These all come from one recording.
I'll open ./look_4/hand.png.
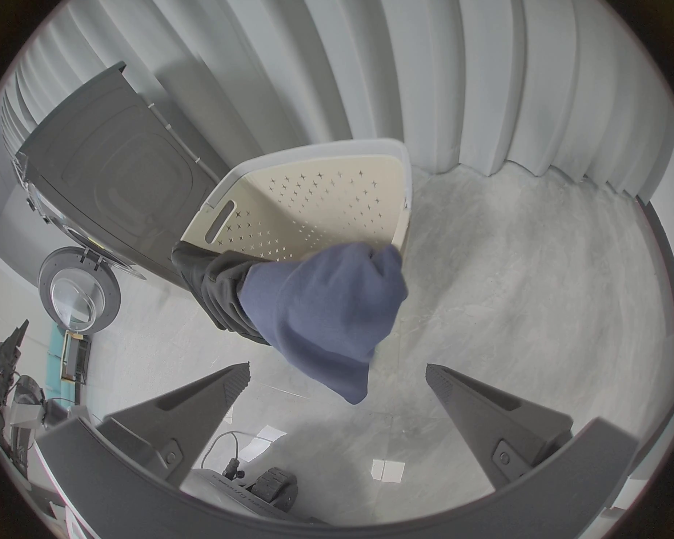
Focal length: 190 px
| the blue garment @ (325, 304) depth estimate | 5.4 inches |
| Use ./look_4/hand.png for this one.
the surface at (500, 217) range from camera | 19.1 inches |
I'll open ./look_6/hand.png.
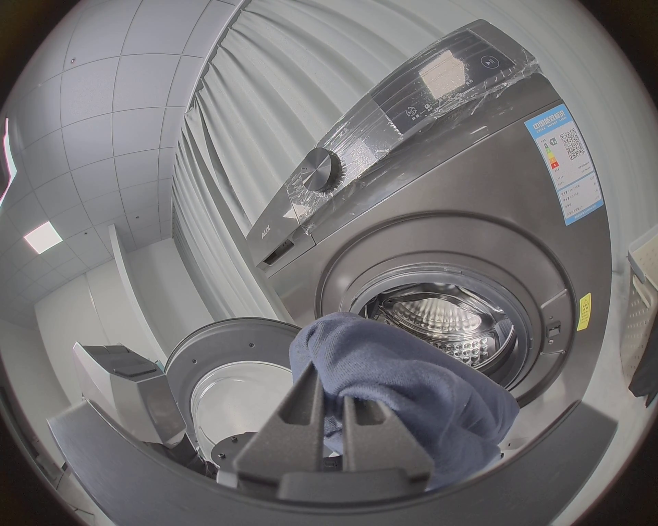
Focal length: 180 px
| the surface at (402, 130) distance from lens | 5.9 inches |
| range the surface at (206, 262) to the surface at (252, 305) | 37.7 inches |
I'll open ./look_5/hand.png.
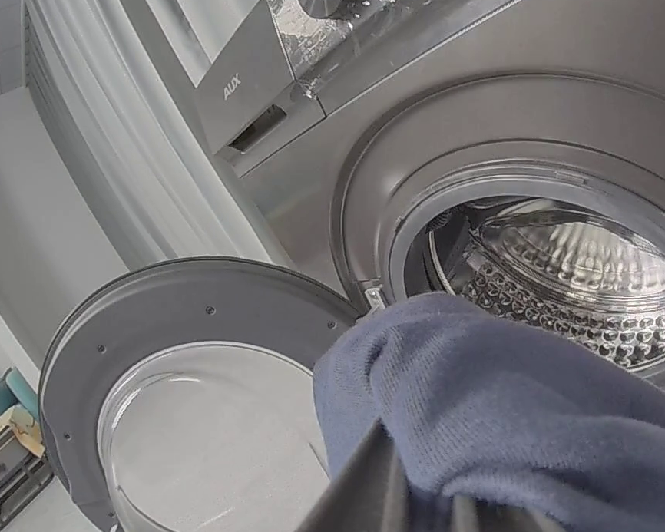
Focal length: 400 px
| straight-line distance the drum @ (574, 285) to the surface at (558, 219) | 4.4 inches |
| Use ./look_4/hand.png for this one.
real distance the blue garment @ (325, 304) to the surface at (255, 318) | 3.0 inches |
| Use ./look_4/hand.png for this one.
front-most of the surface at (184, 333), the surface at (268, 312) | the surface at (268, 312) |
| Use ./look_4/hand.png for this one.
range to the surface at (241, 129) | 22.8 inches |
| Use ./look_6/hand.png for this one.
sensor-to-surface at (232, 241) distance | 51.1 inches |
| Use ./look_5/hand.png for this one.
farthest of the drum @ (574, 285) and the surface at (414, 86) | the drum @ (574, 285) |
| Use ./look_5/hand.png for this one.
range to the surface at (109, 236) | 154.1 inches |
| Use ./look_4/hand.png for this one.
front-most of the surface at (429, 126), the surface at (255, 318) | the surface at (255, 318) |
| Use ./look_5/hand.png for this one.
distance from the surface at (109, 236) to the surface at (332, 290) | 163.0 inches |
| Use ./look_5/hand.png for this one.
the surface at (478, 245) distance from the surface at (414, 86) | 19.6 inches |
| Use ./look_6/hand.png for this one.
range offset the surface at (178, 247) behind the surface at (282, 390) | 118.7 inches |
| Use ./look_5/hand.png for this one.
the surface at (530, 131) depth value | 8.7 inches |
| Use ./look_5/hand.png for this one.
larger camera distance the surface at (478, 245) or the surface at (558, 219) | the surface at (478, 245) |
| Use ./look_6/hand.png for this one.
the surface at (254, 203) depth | 45.3 inches |
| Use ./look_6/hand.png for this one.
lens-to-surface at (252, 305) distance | 60.9 inches |
